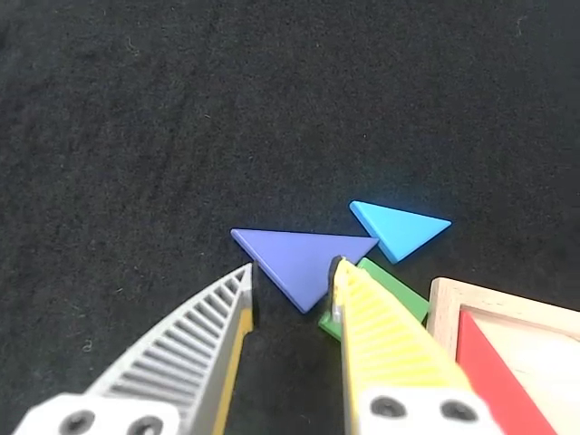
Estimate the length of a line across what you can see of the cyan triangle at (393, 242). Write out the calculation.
Actual size ≈ 2.4 cm
Edges: (390, 260), (401, 210)
Apparent size = √((401 − 390)² + (260 − 210)²) = 51 px
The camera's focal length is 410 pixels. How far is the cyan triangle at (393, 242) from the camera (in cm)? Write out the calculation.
Distance from the camera = focal length × actual size / apparent size = 410 × 2.4 / 51 = 19.3 cm
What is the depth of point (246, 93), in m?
0.215
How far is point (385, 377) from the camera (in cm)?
9.0
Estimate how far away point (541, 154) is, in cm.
21.9
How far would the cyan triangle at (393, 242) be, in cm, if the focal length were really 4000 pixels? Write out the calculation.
Distance from the camera = focal length × actual size / apparent size = 4000 × 2.4 / 51 = 188.2 cm
